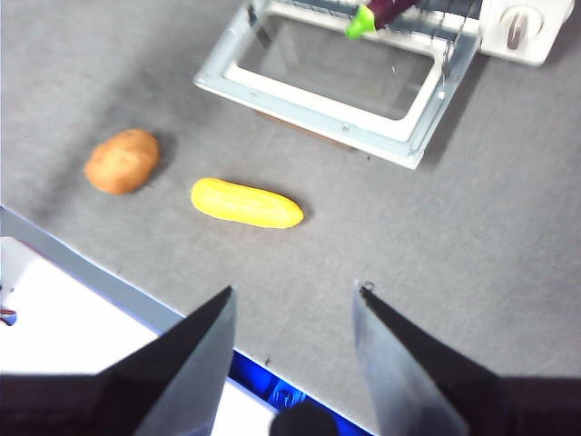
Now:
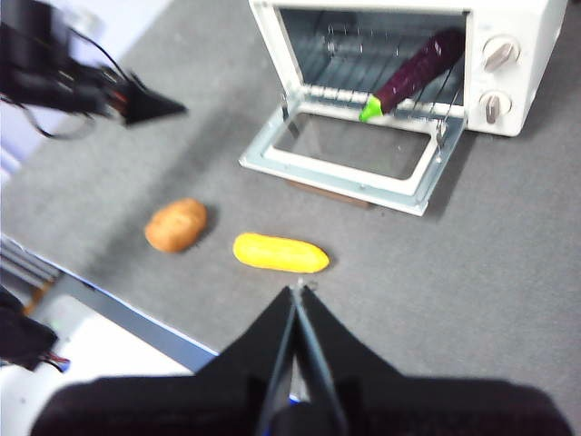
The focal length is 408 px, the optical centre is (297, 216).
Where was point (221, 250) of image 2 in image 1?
[178, 192]
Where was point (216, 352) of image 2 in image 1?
[178, 313]
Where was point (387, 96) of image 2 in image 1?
[382, 8]
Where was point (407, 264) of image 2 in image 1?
[392, 222]
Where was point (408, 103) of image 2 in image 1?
[412, 11]
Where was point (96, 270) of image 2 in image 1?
[36, 208]
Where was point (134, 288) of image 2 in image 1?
[81, 233]
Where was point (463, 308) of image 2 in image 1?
[451, 277]
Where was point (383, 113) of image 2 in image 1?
[376, 28]
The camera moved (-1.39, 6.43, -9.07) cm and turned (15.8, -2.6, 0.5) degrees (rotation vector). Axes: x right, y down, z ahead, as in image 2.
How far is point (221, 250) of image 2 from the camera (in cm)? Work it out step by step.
In image 1: (178, 192)
Lens distortion: small
With the camera's turn undone = (178, 192) rotated by (-15.8, 2.6, -0.5) degrees = (196, 307)
Parallax in y = 307 - 250 = 57 px
Pixels from centre = 307 - 216 = 91 px
Depth = (focal length × move down - pixels from centre × move ahead) / parallax = (408 × 6.43 - 91 × (-9.07)) / 57 = (2623.44 - (-825.37)) / 57 = 3448.81 / 57 = 60.5 cm
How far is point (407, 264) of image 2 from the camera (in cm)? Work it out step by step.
In image 1: (392, 222)
Lens distortion: small
With the camera's turn undone = (392, 222) rotated by (-15.8, 2.6, -0.5) degrees = (417, 338)
Parallax in y = 338 - 264 = 74 px
Pixels from centre = 338 - 216 = 122 px
Depth = (focal length × move down - pixels from centre × move ahead) / parallax = (408 × 6.43 - 122 × (-9.07)) / 74 = (2623.44 - (-1106.54)) / 74 = 3729.98 / 74 = 50.4 cm
